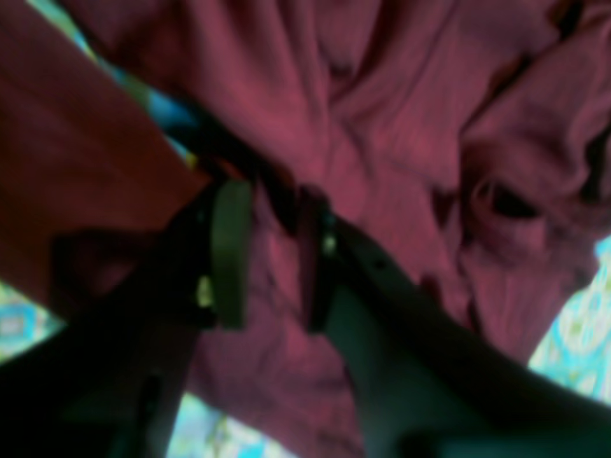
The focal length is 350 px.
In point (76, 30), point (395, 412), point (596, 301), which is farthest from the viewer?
point (596, 301)

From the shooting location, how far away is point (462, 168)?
183 mm

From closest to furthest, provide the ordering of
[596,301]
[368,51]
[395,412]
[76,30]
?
1. [395,412]
2. [76,30]
3. [368,51]
4. [596,301]

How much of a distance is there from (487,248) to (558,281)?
0.059m

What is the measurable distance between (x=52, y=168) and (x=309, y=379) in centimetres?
14.2

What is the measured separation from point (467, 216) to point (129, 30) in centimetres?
17.1

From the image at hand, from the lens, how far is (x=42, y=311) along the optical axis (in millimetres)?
116

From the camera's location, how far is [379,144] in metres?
0.158

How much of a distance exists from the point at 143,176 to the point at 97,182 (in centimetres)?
1.6

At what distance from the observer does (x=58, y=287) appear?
11.4cm

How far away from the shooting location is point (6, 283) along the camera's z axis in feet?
0.354

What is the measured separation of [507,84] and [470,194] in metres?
0.059

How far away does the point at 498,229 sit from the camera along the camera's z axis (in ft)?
0.621

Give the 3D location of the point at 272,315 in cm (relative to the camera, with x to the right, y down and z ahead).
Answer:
(-1.5, 3.8, 15.1)

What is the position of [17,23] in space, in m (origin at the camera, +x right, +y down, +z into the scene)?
(-0.087, -0.062, 0.095)

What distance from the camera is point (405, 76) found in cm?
15.7

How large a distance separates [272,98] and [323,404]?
0.484 ft

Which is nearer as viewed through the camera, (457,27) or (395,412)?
(395,412)

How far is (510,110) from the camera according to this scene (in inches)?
7.41

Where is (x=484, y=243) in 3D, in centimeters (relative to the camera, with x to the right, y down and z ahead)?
(9.2, 0.8, 19.3)

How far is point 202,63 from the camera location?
119 millimetres

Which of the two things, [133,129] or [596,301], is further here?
[596,301]
